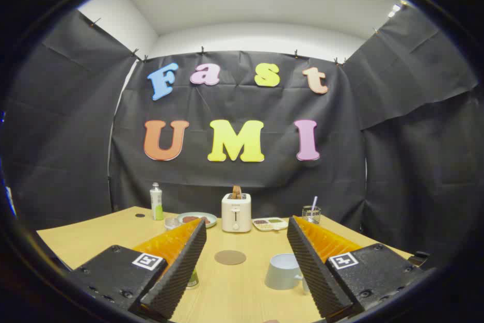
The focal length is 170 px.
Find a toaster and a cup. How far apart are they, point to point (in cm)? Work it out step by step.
Toaster: pixel (236, 212), depth ≈ 61.3 cm
Cup: pixel (284, 271), depth ≈ 22.5 cm
Difference across the image ≈ 11.4 cm
Depth difference = 61.3 - 22.5 = 38.8 cm
Distance = √(difference across the image² + depth difference²) = √(11.4² + 38.8²) = 40.4 cm
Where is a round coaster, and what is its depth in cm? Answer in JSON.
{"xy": [230, 257], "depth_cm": 38.9}
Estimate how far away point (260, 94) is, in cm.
101.7
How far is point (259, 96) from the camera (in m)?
1.015
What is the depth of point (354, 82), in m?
0.998
